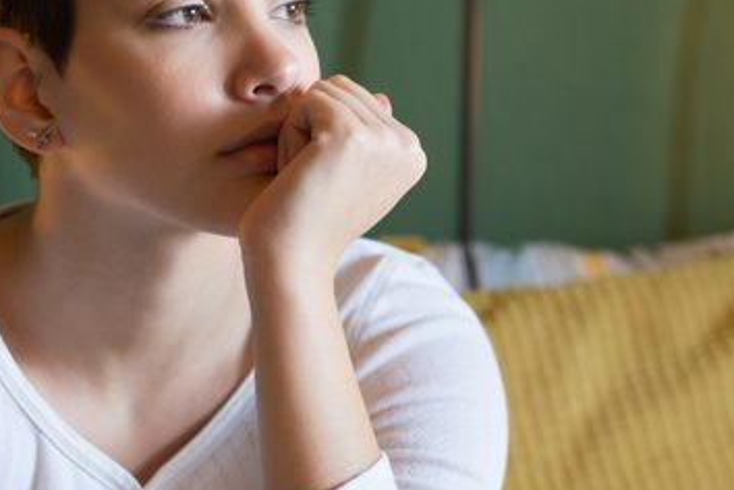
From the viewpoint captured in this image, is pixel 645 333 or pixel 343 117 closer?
pixel 343 117

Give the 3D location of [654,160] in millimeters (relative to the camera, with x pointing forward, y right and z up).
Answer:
(1831, 313, 92)

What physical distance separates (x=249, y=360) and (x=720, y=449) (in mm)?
475

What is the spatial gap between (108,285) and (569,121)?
80 centimetres

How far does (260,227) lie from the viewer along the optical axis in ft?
3.29

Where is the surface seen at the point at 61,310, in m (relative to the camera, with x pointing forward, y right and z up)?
(1.15, -0.21, -0.04)

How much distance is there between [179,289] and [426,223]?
0.70m

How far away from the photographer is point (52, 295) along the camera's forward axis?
3.76ft

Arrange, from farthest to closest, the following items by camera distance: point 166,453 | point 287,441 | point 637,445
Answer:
point 637,445 > point 166,453 > point 287,441

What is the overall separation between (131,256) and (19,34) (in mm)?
165

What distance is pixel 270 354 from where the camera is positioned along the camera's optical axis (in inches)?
39.6

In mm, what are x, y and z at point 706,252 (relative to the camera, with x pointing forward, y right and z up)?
(1690, 341, -7)

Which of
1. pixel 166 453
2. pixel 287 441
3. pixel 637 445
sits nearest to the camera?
pixel 287 441

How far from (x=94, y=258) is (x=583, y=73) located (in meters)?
0.82

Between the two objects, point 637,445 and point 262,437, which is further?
point 637,445

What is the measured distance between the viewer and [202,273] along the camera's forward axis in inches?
44.8

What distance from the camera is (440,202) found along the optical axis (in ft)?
5.94

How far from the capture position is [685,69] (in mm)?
1808

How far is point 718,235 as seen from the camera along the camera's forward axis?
1.81 m

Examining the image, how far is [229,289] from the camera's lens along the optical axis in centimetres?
117

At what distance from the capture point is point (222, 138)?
1018 mm

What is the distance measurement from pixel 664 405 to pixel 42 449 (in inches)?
22.7
